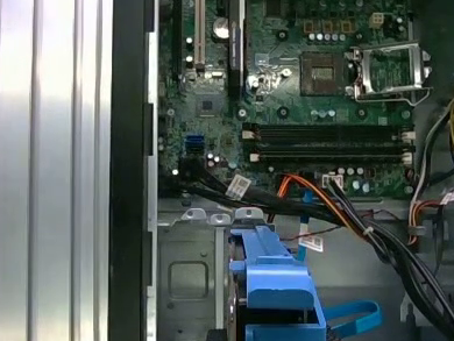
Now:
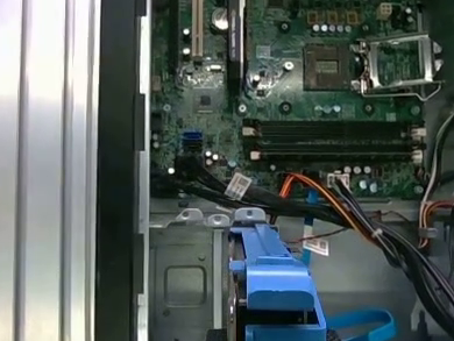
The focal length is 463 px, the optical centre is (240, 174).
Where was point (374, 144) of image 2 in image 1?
[366, 147]
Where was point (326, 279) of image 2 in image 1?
[320, 274]
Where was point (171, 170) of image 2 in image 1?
[175, 171]
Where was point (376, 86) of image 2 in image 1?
[369, 92]
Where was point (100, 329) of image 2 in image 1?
[113, 318]
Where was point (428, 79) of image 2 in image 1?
[418, 86]
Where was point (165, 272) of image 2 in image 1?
[170, 268]
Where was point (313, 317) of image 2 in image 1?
on the gripper
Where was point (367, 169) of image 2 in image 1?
[360, 170]
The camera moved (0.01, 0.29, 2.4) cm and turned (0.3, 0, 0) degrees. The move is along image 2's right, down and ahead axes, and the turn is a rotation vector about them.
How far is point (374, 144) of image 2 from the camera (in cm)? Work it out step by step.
In image 1: (366, 147)
Lens distortion: small
Without the rotation = (366, 147) rotated by (-0.3, 0, 0) degrees = (366, 149)
Shift in x = 366 − 374 = -8 px, too small to triangulate
Depth by eye ≈ 40.3 cm
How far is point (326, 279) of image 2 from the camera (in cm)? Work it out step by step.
In image 1: (320, 274)
Lens distortion: small
Without the rotation = (320, 274) rotated by (-0.3, 0, 0) degrees = (320, 277)
Shift in x = 320 − 326 = -6 px, too small to triangulate
Depth by eye ≈ 41.9 cm
